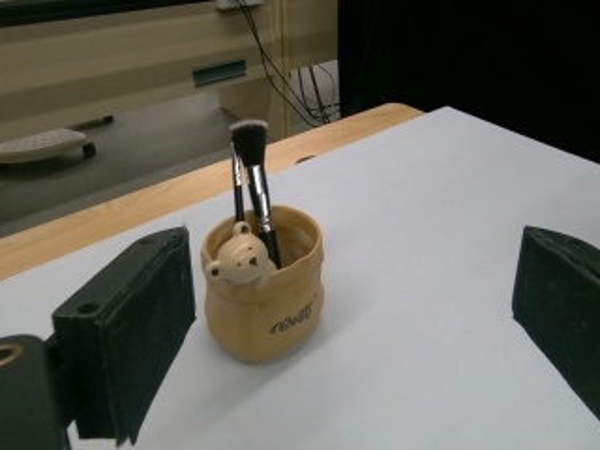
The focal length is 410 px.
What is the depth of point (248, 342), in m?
0.258
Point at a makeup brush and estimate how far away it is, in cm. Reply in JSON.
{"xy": [248, 130], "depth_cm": 26.8}
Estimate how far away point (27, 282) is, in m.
0.336
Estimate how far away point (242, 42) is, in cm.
149.0
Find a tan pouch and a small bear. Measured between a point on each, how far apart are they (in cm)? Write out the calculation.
Tan pouch: pixel (263, 312), depth ≈ 24.6 cm
Small bear: pixel (242, 267), depth ≈ 21.5 cm
Difference in the image plane ≈ 3.1 cm
Depth difference = 24.6 - 21.5 = 3.1 cm
Straight-line distance = sqrt(difference in the image plane^2 + depth difference^2) = sqrt(3.1^2 + 3.1^2) = 4.4 cm
